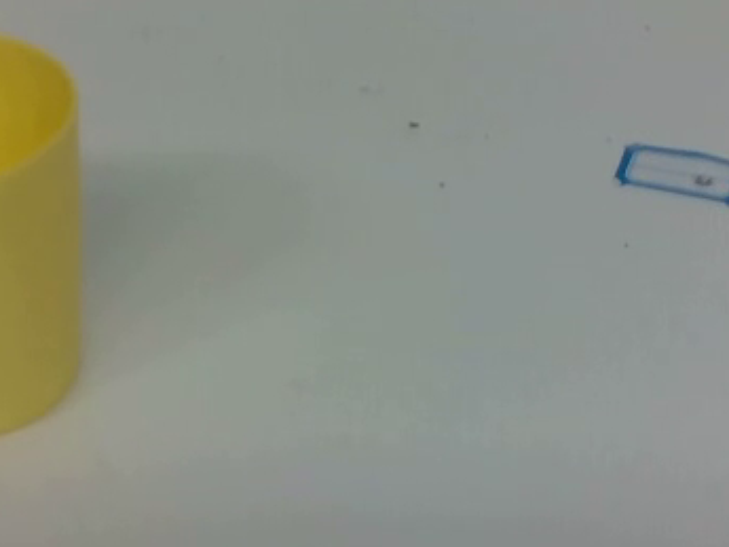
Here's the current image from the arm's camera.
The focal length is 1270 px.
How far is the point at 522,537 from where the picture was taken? roughly 0.287 m
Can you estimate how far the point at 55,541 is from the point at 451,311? roughly 0.123 m
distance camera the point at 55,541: roughly 0.284 m
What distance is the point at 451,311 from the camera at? roughly 0.346 m
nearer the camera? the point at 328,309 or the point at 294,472 the point at 294,472
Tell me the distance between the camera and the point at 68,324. roughly 0.313 m
